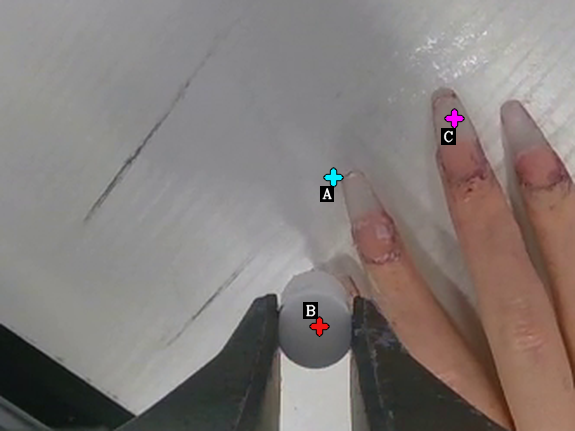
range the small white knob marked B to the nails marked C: 6.5 cm.
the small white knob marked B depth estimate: 13.4 cm.
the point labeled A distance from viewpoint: 17.7 cm.
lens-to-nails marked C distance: 16.4 cm.
